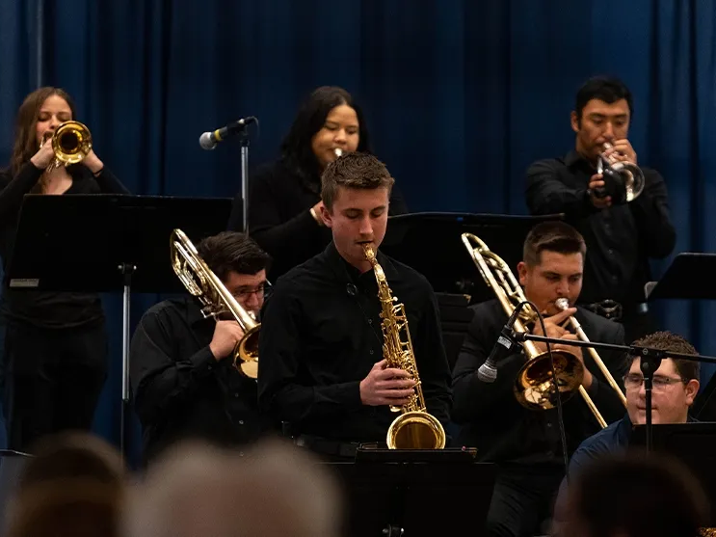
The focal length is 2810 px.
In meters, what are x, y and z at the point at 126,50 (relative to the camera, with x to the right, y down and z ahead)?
(-1.28, -1.21, 15.57)

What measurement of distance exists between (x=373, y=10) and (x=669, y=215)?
2724 millimetres

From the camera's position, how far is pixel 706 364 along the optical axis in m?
15.7

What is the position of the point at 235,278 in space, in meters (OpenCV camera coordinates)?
(-0.49, 0.04, 11.14)

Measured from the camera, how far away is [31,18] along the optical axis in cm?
1539

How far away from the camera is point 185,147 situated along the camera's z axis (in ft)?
51.3

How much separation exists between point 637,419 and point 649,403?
1628 mm

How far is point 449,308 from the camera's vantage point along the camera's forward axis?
11515 mm

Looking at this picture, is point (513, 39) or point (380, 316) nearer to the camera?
point (380, 316)

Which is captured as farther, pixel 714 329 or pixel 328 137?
pixel 714 329

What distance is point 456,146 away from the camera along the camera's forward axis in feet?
52.1

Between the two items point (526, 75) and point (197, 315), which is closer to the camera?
point (197, 315)

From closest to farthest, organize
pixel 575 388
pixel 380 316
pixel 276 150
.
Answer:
pixel 380 316 < pixel 575 388 < pixel 276 150

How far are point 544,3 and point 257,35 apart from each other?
1640mm

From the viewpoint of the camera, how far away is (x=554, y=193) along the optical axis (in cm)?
1284

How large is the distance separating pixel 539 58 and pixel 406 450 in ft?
27.3

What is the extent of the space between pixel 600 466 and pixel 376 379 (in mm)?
5062

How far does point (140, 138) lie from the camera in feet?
51.0

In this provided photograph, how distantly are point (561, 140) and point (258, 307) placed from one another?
4.86 metres

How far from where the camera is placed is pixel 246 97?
15.7 metres

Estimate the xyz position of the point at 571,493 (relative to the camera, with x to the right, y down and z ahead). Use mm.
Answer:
(265, 279, 3484)

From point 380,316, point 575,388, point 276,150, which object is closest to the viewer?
point 380,316

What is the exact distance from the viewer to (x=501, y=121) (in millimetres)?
15865
